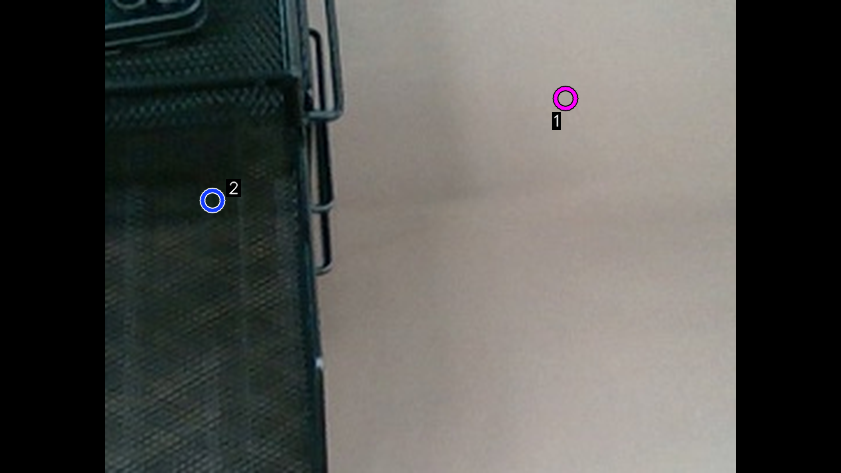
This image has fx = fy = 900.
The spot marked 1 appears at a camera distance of 18.9 inches.
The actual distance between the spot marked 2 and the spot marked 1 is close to 7.5 inches.
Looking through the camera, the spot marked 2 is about 17.2 inches away.
